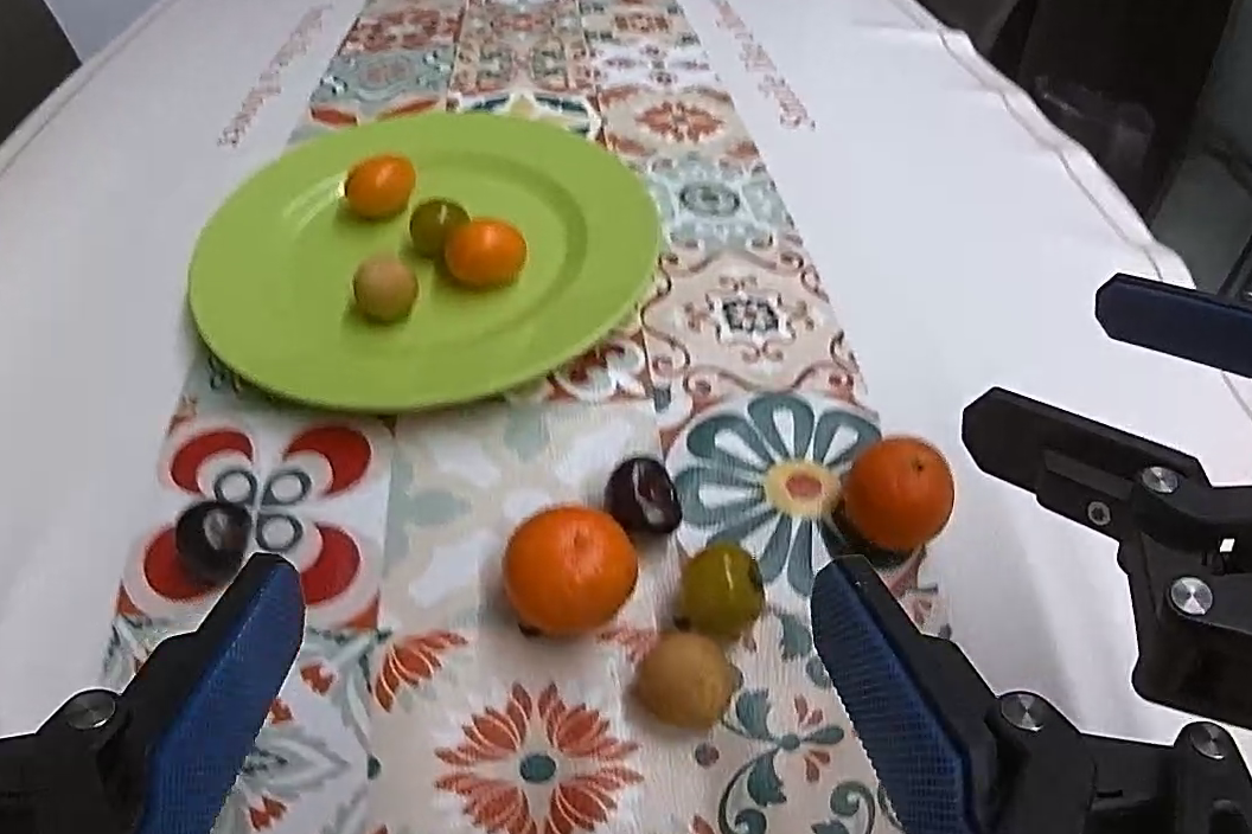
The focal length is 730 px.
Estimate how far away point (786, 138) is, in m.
0.431
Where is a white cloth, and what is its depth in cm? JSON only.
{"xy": [922, 132], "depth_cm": 45.1}
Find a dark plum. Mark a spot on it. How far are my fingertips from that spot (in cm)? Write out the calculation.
Where the fingertips would meet: pixel (555, 556), depth ≈ 13.1 cm
Dark plum: pixel (644, 495), depth ≈ 22.7 cm
Forward = object depth − fingertip depth = 22.7 − 13.1 = 9.6 cm
Right of the fingertips ≈ 2.8 cm
Down from the fingertips ≈ 0.6 cm
Straight-line distance = √(forward² + right² + down²) = √(9.6² + 2.8² + 0.6²) = 10.0 cm
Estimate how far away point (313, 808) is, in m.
0.175
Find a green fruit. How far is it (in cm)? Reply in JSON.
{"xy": [721, 588], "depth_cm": 20.4}
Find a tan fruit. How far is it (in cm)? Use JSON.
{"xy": [685, 677], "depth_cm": 18.6}
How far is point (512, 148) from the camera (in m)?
0.383
